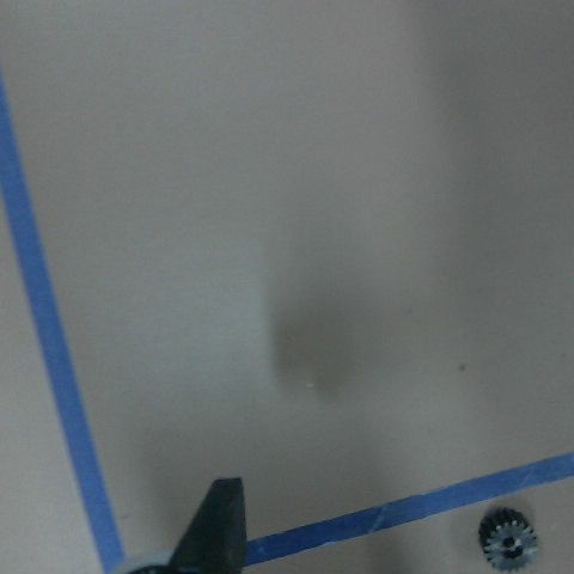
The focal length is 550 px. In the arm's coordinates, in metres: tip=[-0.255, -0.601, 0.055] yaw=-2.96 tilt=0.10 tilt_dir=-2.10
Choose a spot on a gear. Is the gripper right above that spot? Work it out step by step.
Gear: at (508, 537)
Spot straight below the gripper: (389, 428)
Gap right in the image: about 0.047 m
Gap up in the image: about -0.045 m
Image right, in the arm's axes = (cos(yaw), sin(yaw)) = (cos(-2.96), sin(-2.96)) = (-0.984, -0.181)
Image up, in the arm's axes = (-sin(yaw), cos(yaw)) = (0.181, -0.984)
Move = gap right * image right + gap up * image up = 0.047 * (-0.984, -0.181) + (-0.045) * (0.181, -0.984) = (-0.054, 0.036) m
Goal = tip + move = (-0.255, -0.601) + (-0.054, 0.036) = (-0.309, -0.565) m
Distance to move = sqrt((-0.054)^2 + 0.036^2) = 0.065 m
Lined up (within 0.02 m)? 0.065 >= 0.02, so no
